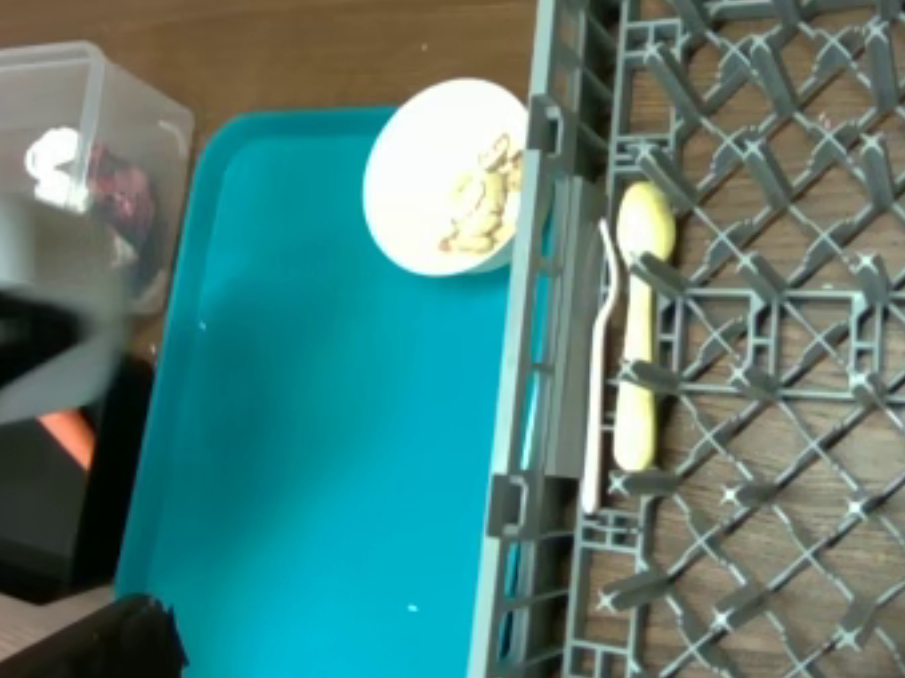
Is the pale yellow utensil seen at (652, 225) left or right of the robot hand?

Right

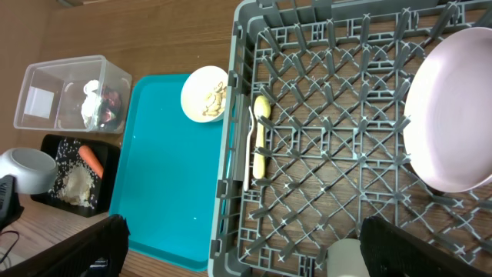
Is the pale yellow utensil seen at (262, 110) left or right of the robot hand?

Right

